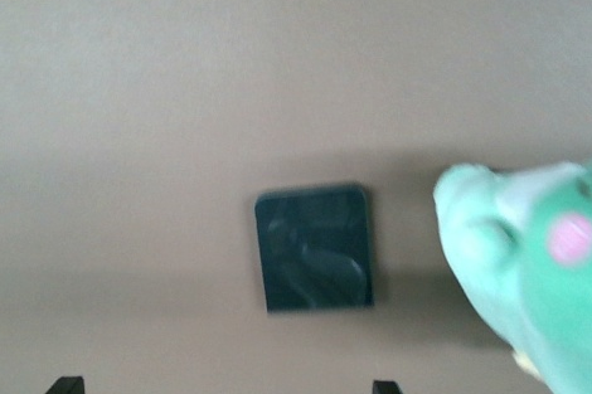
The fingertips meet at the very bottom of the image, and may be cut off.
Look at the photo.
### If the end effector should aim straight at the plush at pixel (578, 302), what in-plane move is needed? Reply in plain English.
Roughly 11.6 cm to the right and 3.0 cm up.

